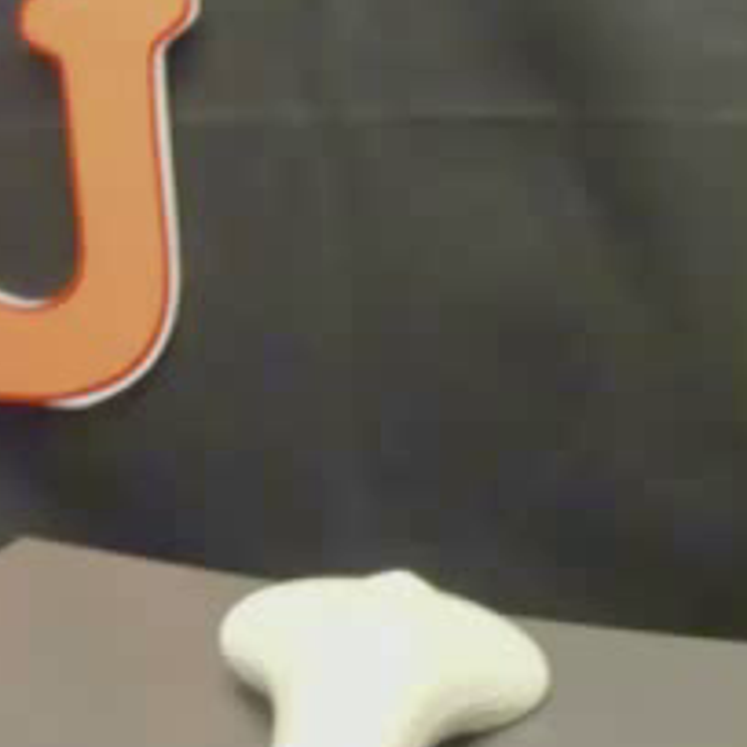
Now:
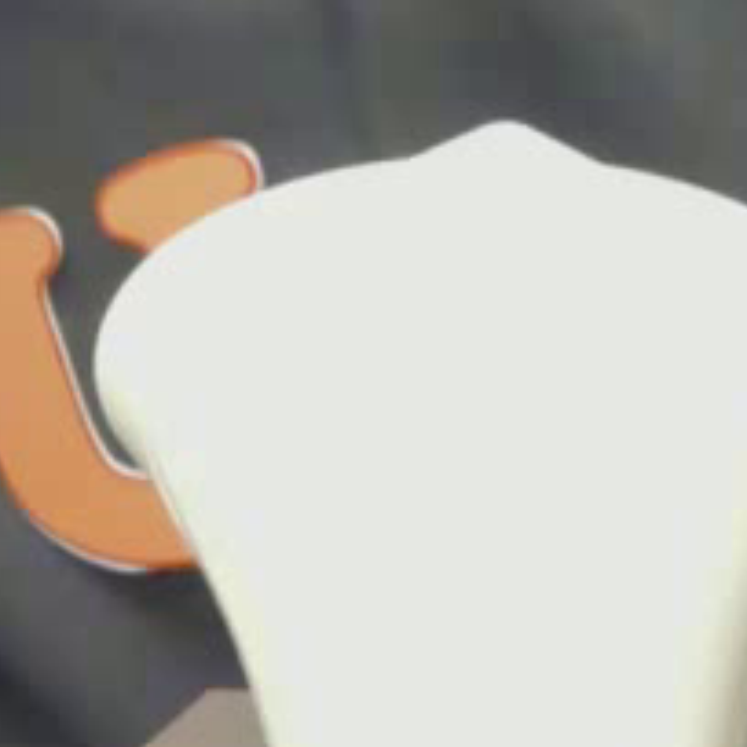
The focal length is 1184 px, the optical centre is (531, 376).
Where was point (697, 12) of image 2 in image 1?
out of view
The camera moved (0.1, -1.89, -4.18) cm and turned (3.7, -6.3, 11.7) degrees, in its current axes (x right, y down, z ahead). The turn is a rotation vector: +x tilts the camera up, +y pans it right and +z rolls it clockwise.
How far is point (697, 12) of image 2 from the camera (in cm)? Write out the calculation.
Match in image 1: out of view, so can't triangulate
Estimated depth ≈ 58.9 cm
